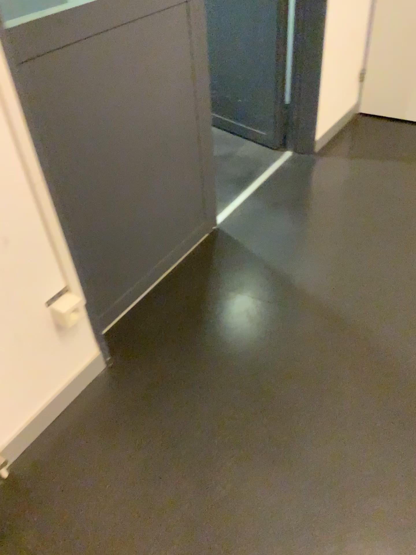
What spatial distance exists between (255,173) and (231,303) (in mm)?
1033

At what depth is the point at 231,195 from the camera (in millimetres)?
2416

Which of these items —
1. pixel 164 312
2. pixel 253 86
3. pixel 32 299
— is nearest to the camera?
pixel 32 299

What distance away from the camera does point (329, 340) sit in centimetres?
165

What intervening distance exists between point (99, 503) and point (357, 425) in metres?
0.78

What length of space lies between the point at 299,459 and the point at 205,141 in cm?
125

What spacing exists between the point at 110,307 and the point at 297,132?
1.58 meters

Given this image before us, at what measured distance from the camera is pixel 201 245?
213cm

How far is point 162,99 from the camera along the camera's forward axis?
165 cm

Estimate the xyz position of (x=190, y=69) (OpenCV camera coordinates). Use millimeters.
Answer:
(-60, -744, 1710)

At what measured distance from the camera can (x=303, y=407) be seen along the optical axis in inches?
57.3

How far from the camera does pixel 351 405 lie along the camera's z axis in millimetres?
1444

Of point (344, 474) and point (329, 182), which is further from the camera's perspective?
point (329, 182)

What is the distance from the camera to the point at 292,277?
192 centimetres

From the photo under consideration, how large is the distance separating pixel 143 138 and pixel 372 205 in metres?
1.22

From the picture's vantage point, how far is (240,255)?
6.70 ft

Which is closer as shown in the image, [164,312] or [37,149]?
[37,149]

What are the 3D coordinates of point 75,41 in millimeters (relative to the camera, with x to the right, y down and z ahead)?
(-349, -612, 1234)

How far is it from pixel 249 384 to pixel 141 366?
38cm

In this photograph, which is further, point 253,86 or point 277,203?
point 253,86

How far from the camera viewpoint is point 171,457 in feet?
4.45

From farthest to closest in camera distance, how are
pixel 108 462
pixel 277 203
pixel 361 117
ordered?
pixel 361 117, pixel 277 203, pixel 108 462

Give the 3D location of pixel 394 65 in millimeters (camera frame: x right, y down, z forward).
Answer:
(1150, -1267, 2852)
